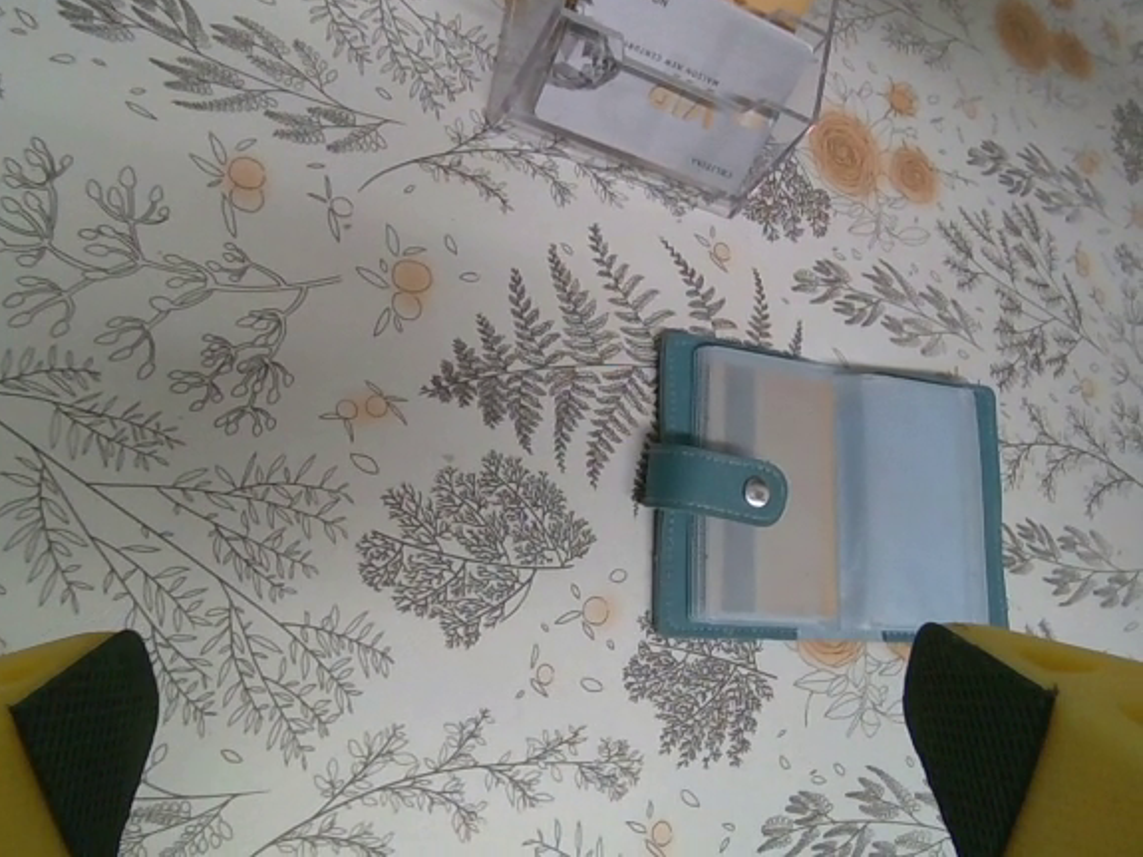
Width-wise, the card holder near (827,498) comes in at 3.8 in.
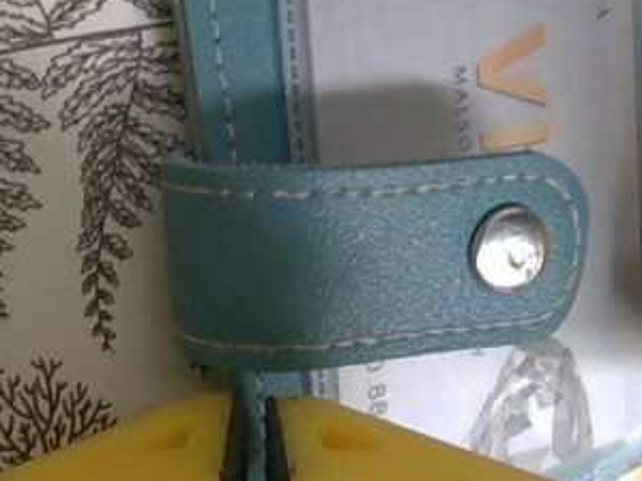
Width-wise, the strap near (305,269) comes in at 0.8 in.
